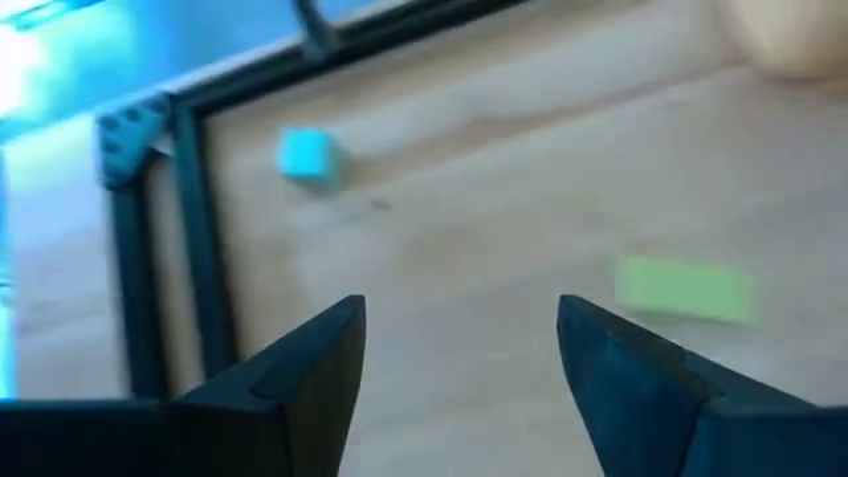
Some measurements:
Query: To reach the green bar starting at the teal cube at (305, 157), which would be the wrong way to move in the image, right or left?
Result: Left.
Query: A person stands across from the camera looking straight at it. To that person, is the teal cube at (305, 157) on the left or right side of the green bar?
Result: Right.
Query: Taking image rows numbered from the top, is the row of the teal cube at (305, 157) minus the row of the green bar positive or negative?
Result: Negative.
